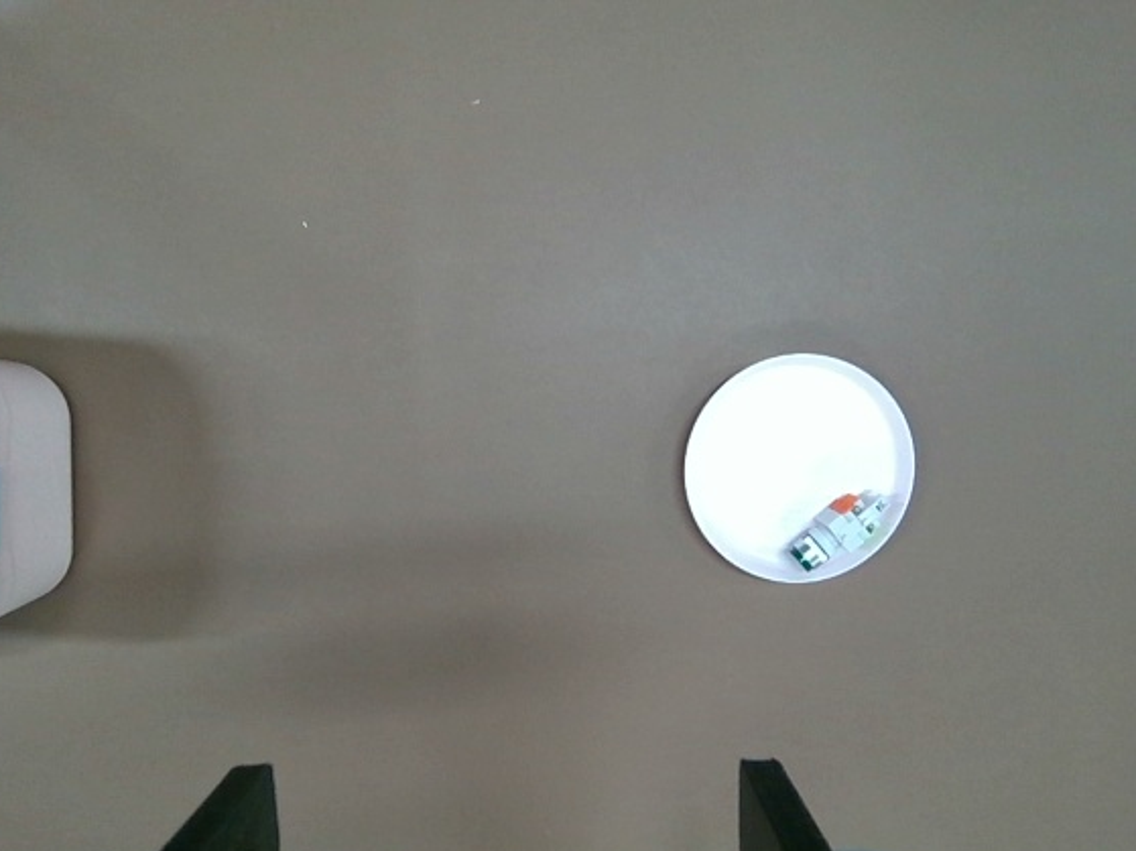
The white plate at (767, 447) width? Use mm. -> 188 millimeters
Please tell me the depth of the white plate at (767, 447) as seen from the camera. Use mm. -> 642 millimeters
